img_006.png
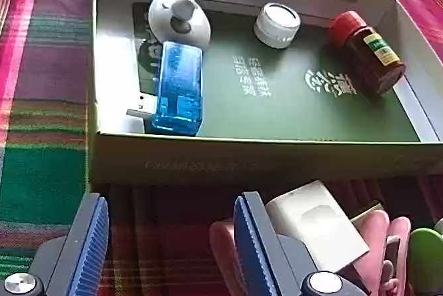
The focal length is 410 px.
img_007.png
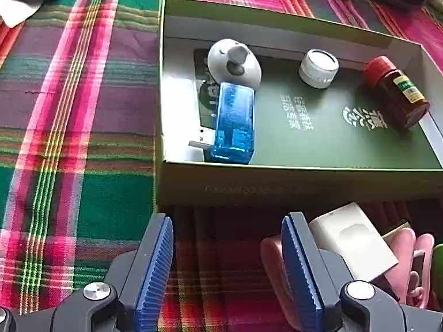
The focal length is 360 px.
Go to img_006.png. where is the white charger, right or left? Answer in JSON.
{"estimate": "right"}
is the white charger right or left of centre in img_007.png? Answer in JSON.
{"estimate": "right"}
